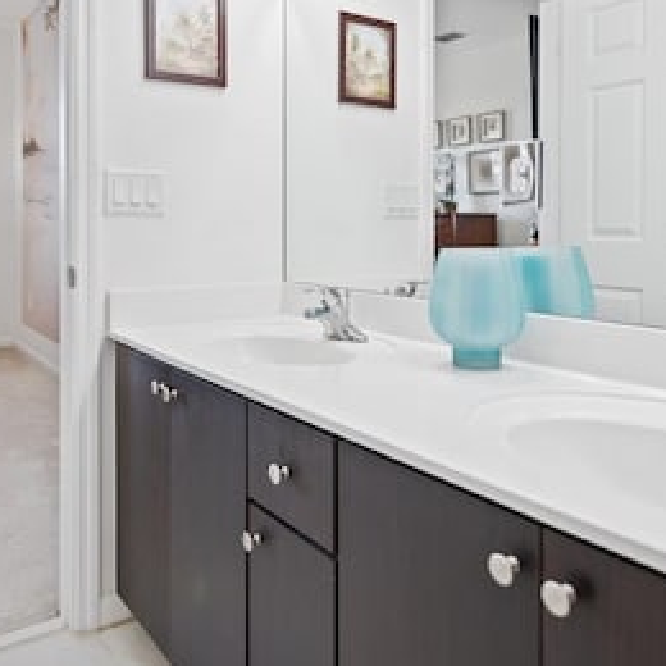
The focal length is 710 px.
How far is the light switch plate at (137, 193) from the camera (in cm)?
191.4
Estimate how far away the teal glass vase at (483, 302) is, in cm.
135.6
